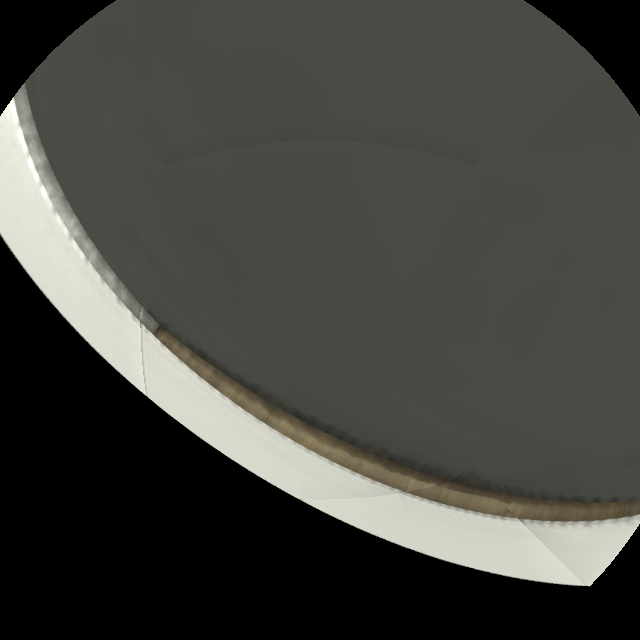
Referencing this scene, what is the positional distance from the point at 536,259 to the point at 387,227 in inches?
2.87

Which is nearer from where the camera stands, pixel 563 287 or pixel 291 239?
pixel 563 287

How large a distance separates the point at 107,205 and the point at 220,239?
386 millimetres

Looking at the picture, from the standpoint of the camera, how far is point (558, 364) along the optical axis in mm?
88

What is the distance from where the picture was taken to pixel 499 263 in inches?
3.10

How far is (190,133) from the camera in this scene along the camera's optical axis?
9.7 cm

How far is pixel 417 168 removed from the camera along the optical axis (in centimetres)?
7.0

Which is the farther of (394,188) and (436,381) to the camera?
(436,381)

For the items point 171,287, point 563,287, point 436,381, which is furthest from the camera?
point 171,287

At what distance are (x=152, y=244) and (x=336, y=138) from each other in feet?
1.122

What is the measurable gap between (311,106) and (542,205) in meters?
0.101

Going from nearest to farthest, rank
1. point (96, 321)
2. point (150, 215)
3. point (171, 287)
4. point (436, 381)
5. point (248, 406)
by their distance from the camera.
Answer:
point (96, 321)
point (436, 381)
point (150, 215)
point (171, 287)
point (248, 406)

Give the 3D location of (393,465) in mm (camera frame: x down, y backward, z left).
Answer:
(579, -750, -292)

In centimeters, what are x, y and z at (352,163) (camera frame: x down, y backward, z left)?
(-6.7, -8.2, -1.4)

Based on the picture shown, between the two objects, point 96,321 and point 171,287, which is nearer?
point 96,321

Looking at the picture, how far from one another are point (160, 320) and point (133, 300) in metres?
0.497

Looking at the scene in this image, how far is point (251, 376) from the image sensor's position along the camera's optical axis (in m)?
0.664

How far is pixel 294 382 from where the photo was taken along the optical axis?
0.425 m

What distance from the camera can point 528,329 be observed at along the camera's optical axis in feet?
0.295

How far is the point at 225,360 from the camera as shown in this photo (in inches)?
28.13

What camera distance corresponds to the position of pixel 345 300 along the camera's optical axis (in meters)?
0.159

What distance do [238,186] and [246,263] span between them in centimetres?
7.5

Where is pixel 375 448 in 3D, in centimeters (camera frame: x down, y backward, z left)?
(41.4, -64.2, -17.9)
